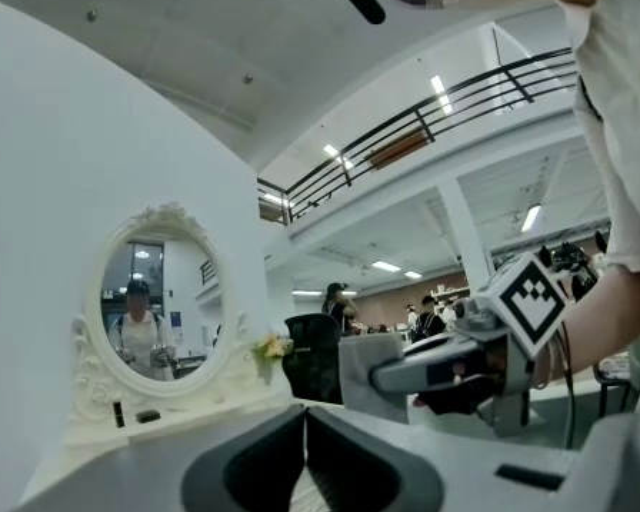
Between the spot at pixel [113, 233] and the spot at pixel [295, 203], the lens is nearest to the spot at pixel [113, 233].
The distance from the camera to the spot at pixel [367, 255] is 4.84 m.
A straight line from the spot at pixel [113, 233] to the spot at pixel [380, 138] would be 3.50 m long.
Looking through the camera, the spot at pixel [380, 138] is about 3.16 m away.
